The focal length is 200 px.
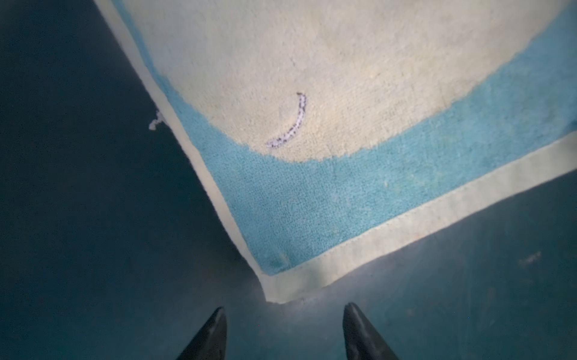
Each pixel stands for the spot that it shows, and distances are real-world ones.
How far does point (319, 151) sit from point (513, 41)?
103mm

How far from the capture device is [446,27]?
0.096m

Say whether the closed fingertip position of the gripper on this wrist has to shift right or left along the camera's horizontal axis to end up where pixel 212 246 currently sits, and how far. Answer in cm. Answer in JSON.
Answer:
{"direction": "left", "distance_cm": 4.3}

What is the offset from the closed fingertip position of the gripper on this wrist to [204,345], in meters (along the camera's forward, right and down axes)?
(-0.026, -0.027, -0.002)

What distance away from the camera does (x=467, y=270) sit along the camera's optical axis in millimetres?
123

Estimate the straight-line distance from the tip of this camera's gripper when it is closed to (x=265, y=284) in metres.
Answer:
0.032

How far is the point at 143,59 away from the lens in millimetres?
104

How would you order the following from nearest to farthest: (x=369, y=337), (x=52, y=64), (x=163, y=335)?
(x=369, y=337) → (x=52, y=64) → (x=163, y=335)

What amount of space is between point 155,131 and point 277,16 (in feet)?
0.275

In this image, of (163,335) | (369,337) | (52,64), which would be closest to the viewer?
(369,337)

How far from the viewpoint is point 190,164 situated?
0.369 feet

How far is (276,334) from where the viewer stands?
0.430ft

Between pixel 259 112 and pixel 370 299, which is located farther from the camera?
pixel 370 299

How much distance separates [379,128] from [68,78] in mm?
165

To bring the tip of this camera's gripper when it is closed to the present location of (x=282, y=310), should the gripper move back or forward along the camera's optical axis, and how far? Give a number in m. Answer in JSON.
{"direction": "forward", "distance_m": 0.034}

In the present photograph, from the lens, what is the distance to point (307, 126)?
0.347ft

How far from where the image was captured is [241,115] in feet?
0.348

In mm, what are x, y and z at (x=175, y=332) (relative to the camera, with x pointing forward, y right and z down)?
(131, -72, 86)

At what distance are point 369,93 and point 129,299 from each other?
18.1 centimetres

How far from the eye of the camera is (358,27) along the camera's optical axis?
3.80 inches

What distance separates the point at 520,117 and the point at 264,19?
0.137m

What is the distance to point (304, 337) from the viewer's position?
131mm

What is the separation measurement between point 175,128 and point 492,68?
16.3 cm

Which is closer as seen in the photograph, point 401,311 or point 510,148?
point 510,148

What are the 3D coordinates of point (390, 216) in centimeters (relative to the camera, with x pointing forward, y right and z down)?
(11.5, 6.0, 1.4)

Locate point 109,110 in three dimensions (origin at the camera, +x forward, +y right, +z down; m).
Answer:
(0.108, -0.094, -0.040)
